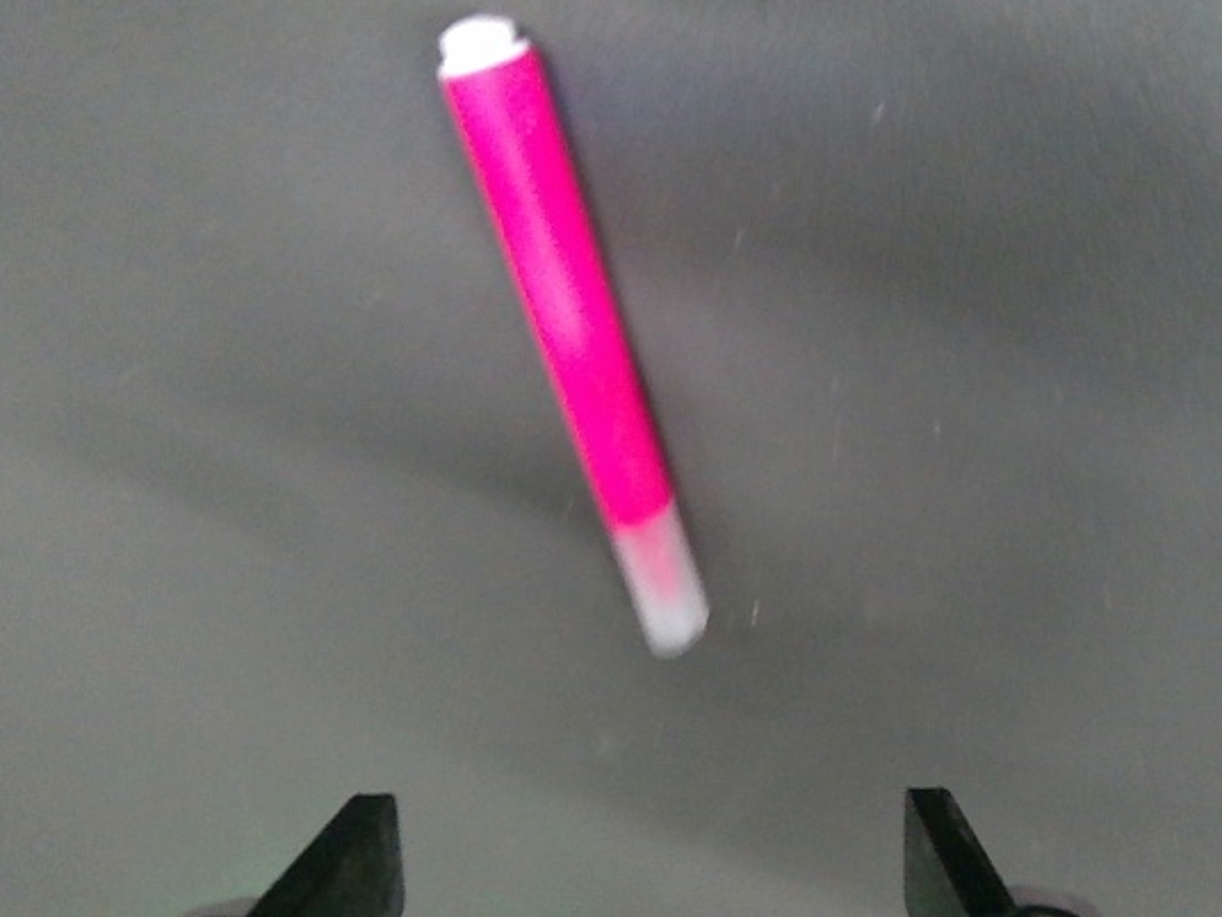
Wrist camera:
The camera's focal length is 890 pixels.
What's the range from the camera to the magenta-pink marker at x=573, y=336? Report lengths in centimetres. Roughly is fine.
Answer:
about 17cm
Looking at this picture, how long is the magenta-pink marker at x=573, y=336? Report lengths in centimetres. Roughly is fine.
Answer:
about 14cm
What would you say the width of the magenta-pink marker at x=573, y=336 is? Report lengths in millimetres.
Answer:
about 17mm
